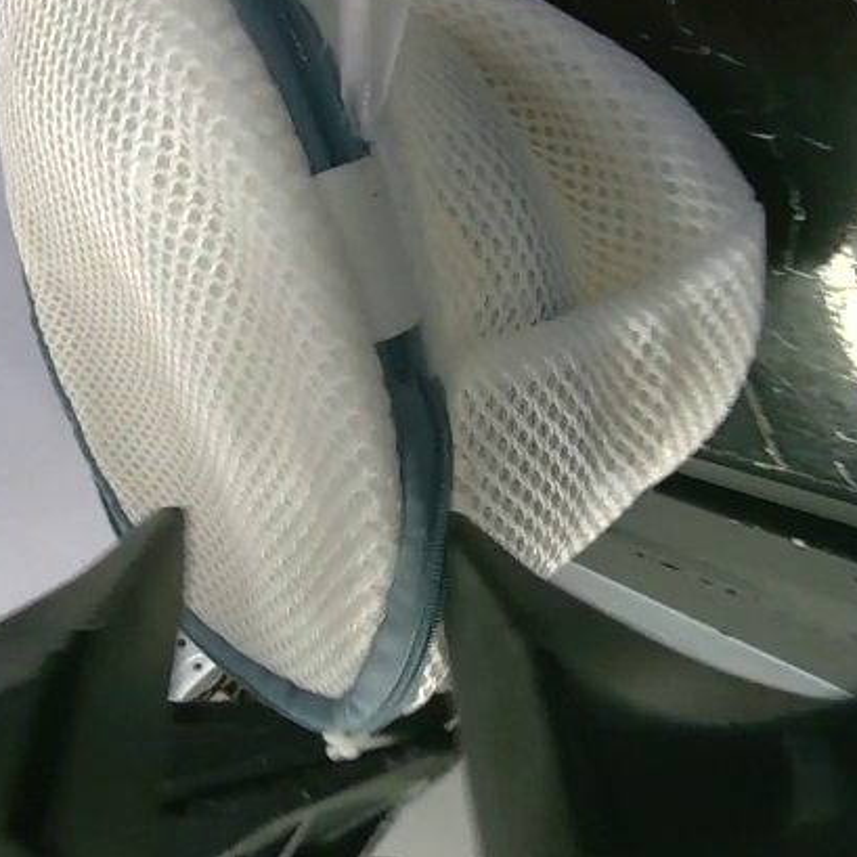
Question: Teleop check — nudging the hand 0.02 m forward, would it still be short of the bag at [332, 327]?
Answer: no

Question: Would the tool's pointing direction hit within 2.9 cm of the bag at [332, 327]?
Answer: no

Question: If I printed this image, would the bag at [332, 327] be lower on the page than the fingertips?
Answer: no

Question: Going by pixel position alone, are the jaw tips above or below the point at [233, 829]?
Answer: above

